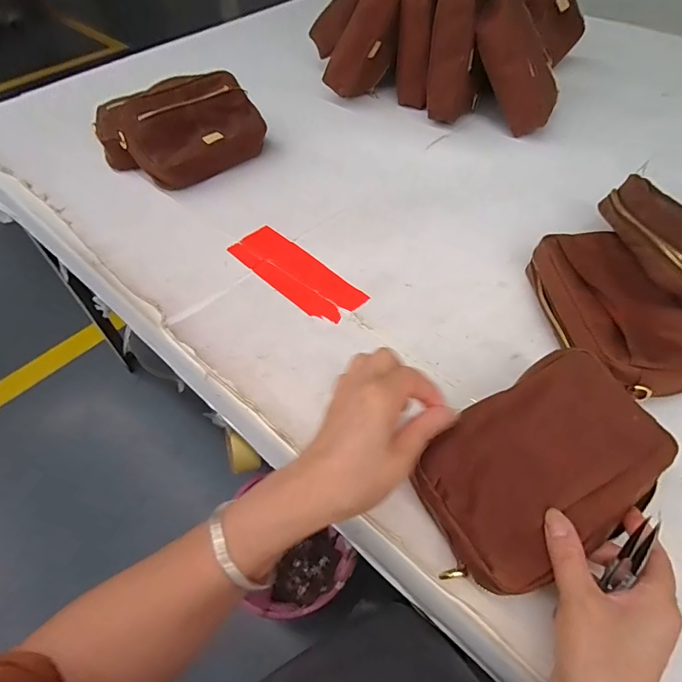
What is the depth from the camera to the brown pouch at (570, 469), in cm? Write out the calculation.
Edges: (454, 556), (627, 390)
True size across the line of sight ≈ 18.1 cm
Size in pixels = √((627 - 454)² + (556 - 390)²) = 240 px
Focal length ≈ 430 px
Distance = focal length · true size / size in pixels = 430 · 18.1 / 240 = 32.4 cm
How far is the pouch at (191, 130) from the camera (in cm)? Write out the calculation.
Edges: (107, 162), (254, 105)
True size across the line of sight ≈ 23.4 cm
Size in pixels = √((254 - 107)² + (162 - 105)²) = 158 px
Distance = focal length · true size / size in pixels = 430 · 23.4 / 158 = 63.7 cm
